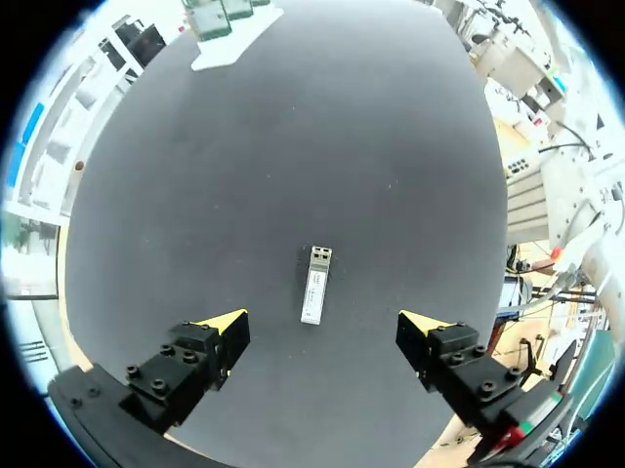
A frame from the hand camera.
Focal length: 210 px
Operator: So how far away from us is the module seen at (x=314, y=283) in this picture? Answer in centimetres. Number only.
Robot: 14.2
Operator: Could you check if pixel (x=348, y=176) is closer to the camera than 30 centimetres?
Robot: Yes
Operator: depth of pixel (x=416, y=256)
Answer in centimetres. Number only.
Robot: 15.3
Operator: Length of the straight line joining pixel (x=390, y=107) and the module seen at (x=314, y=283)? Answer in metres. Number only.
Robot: 0.186
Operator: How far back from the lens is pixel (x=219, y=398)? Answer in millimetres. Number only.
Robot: 130
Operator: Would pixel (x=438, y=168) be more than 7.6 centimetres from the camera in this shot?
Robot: Yes
